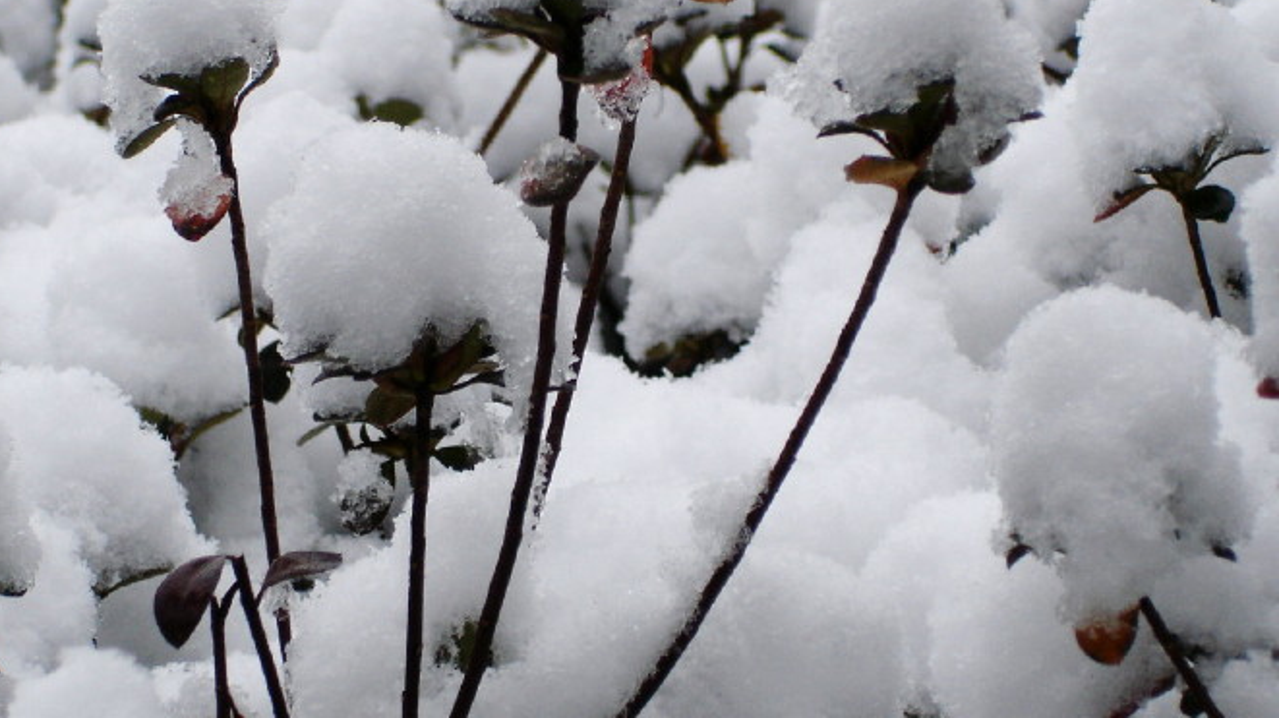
is the curled leaf at (186, 597) over 0.97 in wide
(Y/N)
Answer: N
For the snow clump at (1113, 446), is its width over 0.9 in? (Y/N)
Answer: Y
From the camera, how far is the dark stem at (531, 434)? Report lengths in inches. Round it. Just the number.
Answer: 15
